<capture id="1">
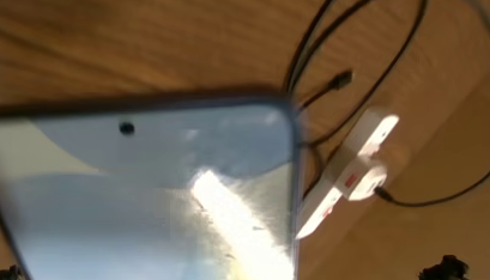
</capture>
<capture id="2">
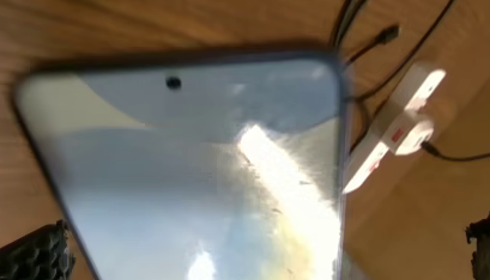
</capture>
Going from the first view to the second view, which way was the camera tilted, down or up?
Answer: down
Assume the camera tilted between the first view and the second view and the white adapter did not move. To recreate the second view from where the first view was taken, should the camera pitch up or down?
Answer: down
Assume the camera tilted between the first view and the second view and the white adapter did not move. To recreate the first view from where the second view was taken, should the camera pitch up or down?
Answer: up
